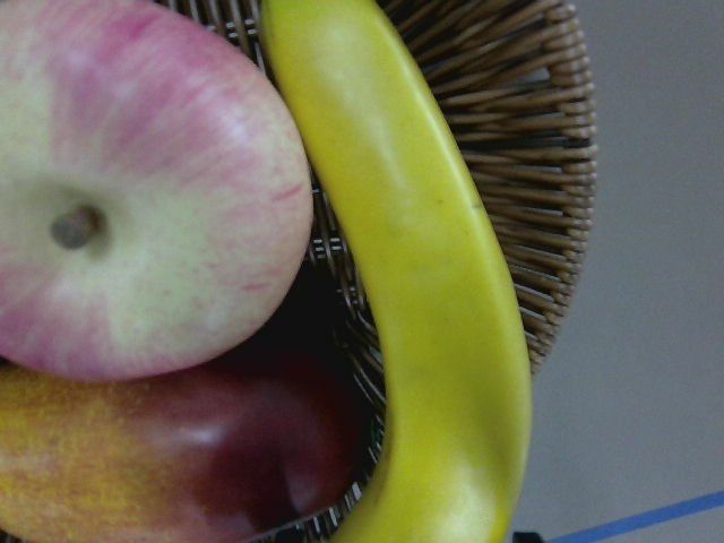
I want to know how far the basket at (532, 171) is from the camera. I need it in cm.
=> 14.1
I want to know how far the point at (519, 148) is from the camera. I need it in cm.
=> 14.2
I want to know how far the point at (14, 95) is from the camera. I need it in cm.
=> 8.6
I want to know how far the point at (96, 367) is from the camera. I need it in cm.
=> 10.4
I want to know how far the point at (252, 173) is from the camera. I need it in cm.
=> 9.8
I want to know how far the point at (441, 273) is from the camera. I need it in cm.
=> 11.5
